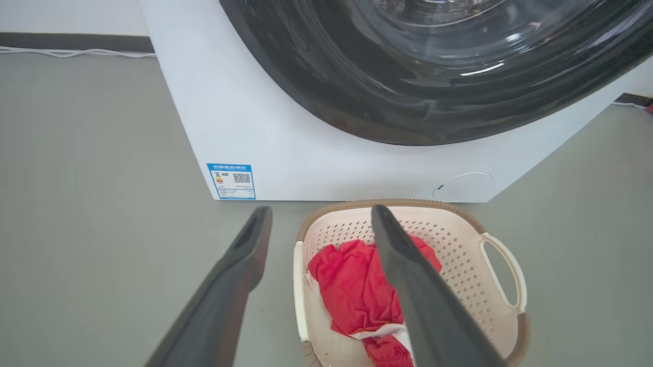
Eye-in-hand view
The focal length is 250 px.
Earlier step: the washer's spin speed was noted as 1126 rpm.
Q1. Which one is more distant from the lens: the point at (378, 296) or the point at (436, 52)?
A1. The point at (378, 296).

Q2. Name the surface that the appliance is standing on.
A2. A plain grey floor

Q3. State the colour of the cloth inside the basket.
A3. The cloth is mostly red, with a bit of white.

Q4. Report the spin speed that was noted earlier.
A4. The spin speed noted was 1126 rpm.

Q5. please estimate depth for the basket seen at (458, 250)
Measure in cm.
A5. 42.3 centimeters.

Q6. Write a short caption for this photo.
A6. Gripper reaching over a laundry basket

